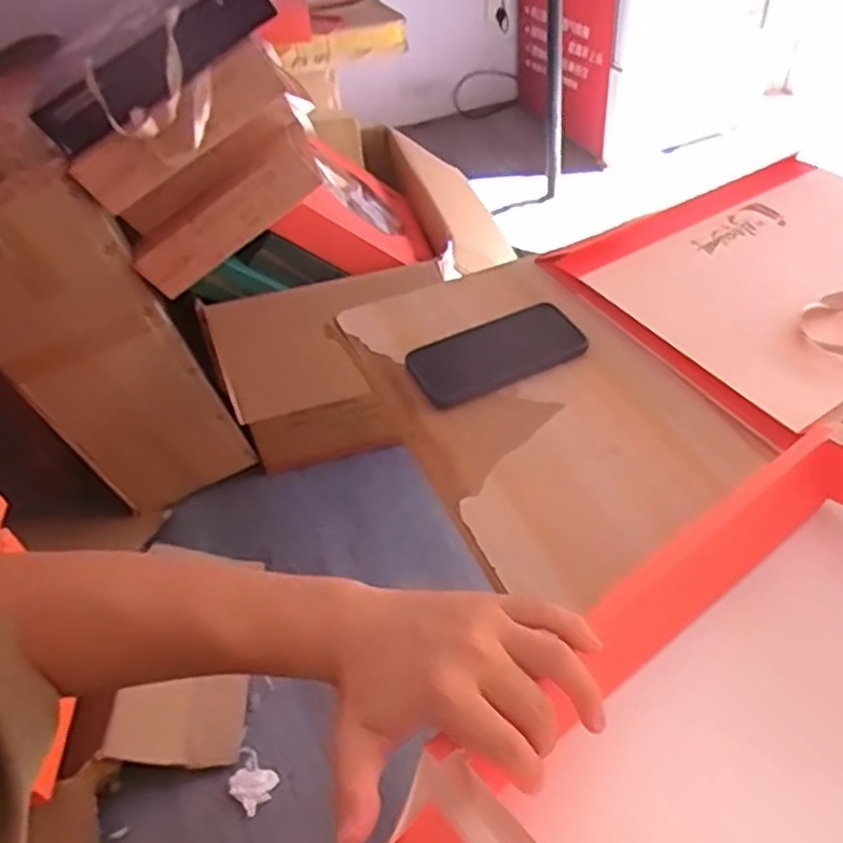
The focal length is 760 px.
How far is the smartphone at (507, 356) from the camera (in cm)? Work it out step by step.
Edges: (416, 384), (575, 324)
Physical span across the line of sight ≈ 15.9 cm
Span in pixels = √((575 - 416)² + (384 - 324)²) = 170 px
Distance = focal length · physical span / span in pixels = 760 · 15.9 / 170 = 71.1 cm
